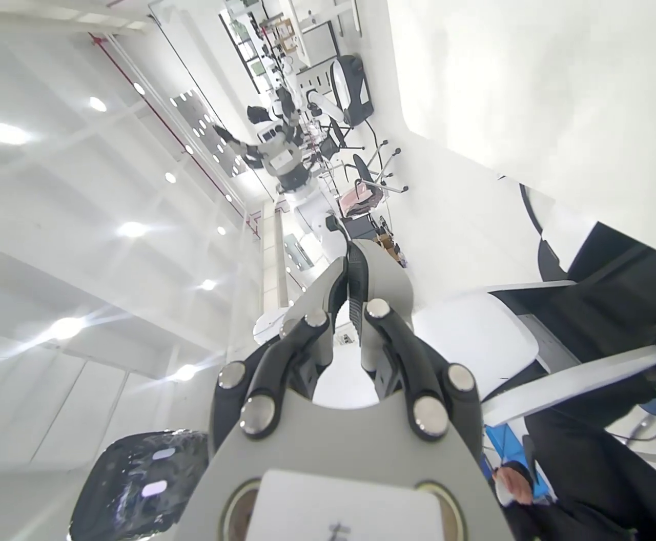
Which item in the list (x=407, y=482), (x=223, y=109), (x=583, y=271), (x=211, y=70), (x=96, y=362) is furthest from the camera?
(x=223, y=109)

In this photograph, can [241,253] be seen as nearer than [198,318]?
No

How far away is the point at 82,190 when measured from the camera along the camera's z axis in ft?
13.122

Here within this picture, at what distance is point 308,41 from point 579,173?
142.09 inches

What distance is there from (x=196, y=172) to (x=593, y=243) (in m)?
7.916

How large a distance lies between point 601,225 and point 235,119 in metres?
7.559

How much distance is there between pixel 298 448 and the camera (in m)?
0.053

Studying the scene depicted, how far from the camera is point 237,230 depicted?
22.590 feet

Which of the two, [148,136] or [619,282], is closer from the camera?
[619,282]

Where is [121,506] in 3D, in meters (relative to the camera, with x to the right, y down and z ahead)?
(-0.394, 0.442, 0.391)

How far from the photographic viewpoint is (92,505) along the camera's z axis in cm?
38.0

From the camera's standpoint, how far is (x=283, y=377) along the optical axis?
0.066 metres

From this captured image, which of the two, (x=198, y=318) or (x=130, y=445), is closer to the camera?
(x=130, y=445)

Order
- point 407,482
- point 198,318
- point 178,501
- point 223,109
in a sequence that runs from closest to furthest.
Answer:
point 407,482
point 178,501
point 198,318
point 223,109

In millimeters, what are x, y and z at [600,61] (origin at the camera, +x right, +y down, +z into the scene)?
(238, -180, 213)

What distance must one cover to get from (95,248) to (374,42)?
5.149 metres

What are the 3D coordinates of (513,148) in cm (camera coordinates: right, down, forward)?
(25.1, -15.7, 34.5)

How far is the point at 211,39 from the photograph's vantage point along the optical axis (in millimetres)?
5098

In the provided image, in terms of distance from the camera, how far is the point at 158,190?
5106mm

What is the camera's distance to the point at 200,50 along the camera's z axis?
204.71 inches

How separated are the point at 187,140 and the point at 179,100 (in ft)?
3.072

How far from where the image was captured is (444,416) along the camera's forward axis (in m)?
0.057

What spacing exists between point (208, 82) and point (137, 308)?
212.73 inches
